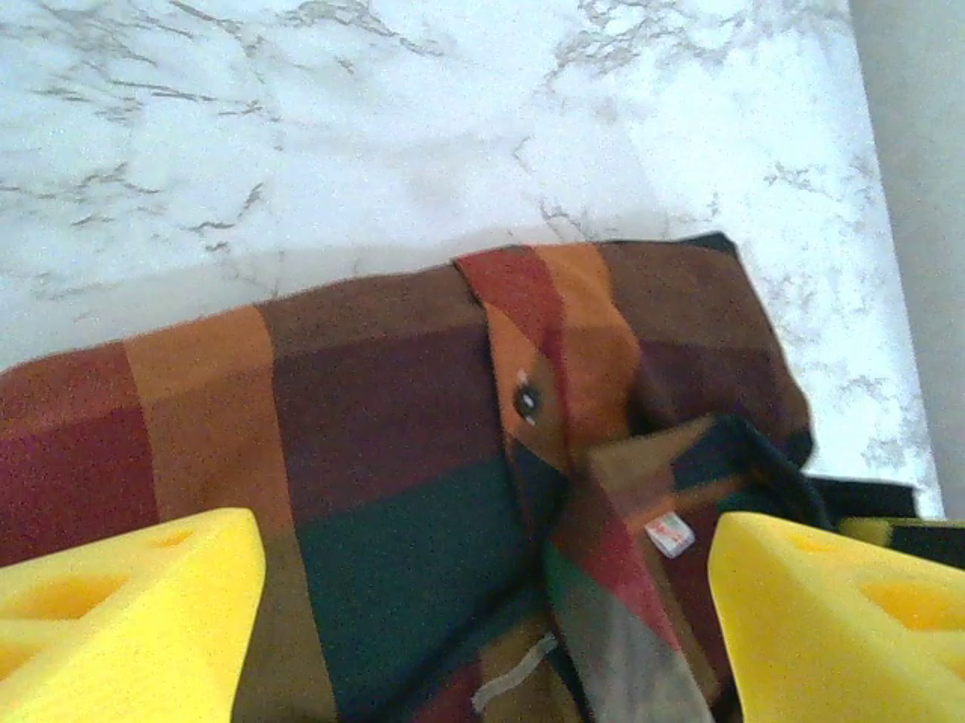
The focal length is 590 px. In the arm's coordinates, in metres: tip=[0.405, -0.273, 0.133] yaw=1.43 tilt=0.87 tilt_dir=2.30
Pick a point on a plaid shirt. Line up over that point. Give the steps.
Plaid shirt: pixel (379, 424)
Where the gripper would land: (295, 490)
Error right in the picture ≈ 0.026 m
Error up in the picture ≈ 0.019 m
Picture right, in the arm's axes = (cos(yaw), sin(yaw)) = (cos(1.43), sin(1.43)) = (0.140, 0.990)
Picture up, in the arm's axes = (-sin(yaw), cos(yaw)) = (-0.990, 0.140)
Move = error right * picture right + error up * picture up = 0.026 * (0.140, 0.990) + 0.019 * (-0.990, 0.140) = (-0.015, 0.028) m
Goal = tip + move = (0.405, -0.273) + (-0.015, 0.028) = (0.390, -0.245) m
Distance to move = sqrt((-0.015)^2 + 0.028^2) = 0.032 m
Lined up to begin with (within 0.02 m)? 0.032 >= 0.02, so no
